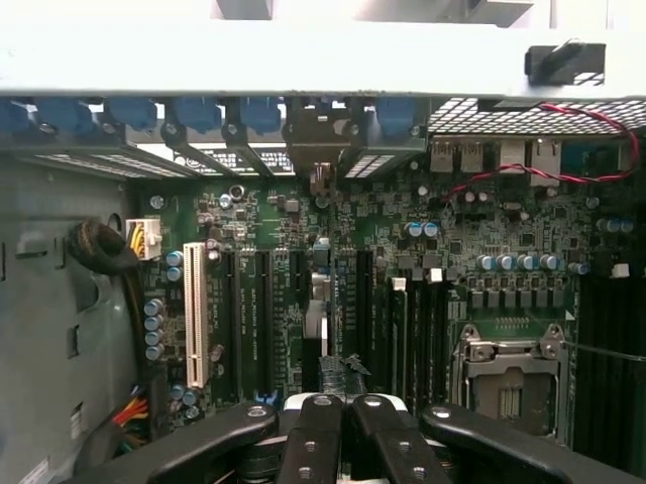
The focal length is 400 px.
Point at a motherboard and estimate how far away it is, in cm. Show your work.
Location: (438, 284)
Endpoints: (145, 274), (578, 294)
Span in the image = sqrt((578 - 145)**2 + (294 - 274)**2) = 433 px
Actual span ~ 27.3 cm
Distance from the camera = focal length * actual span / span in the image = 400 * 27.3 / 433 = 25.2 cm
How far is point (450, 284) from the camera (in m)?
0.235
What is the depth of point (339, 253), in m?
0.246
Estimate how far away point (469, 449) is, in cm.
9.2
